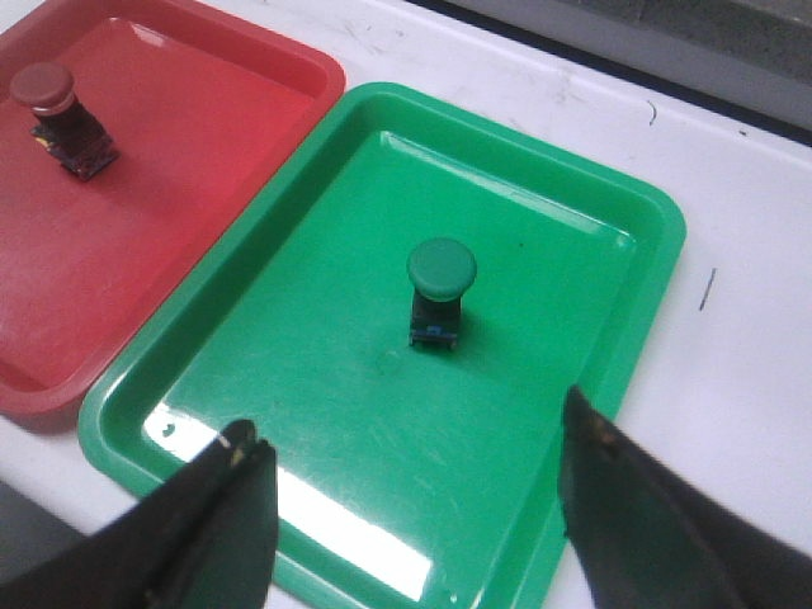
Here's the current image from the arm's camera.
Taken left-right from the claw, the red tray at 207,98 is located 16 cm to the left.
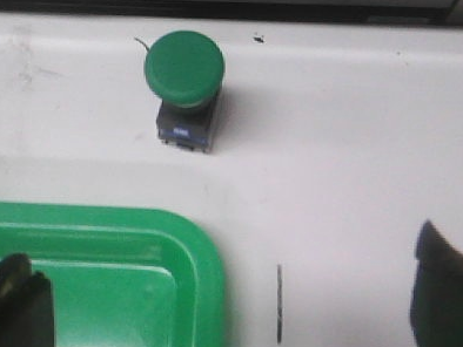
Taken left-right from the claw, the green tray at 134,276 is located 5 cm to the left.
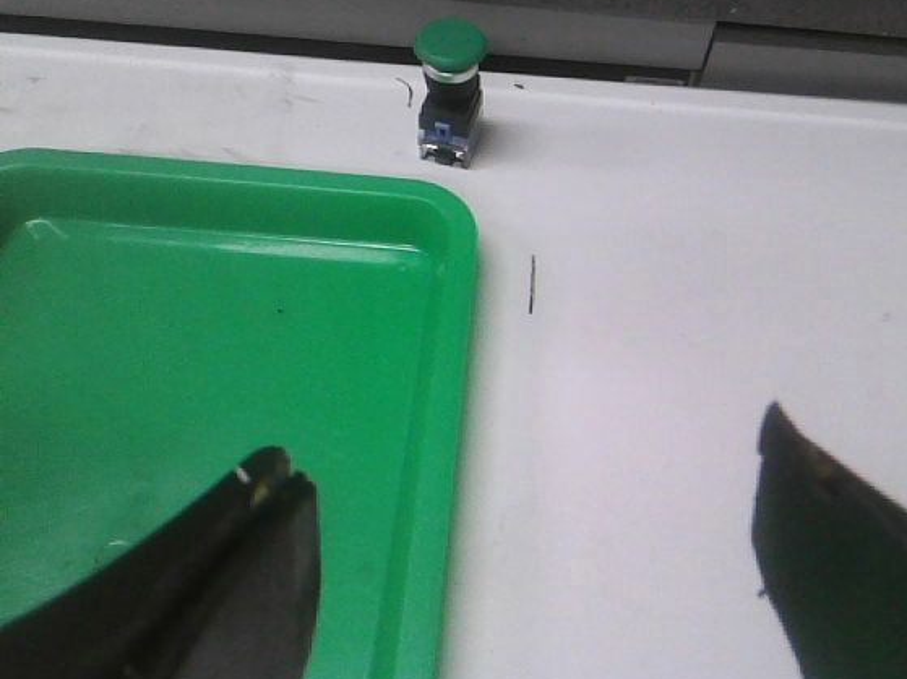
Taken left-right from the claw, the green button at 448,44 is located 4 cm to the left.
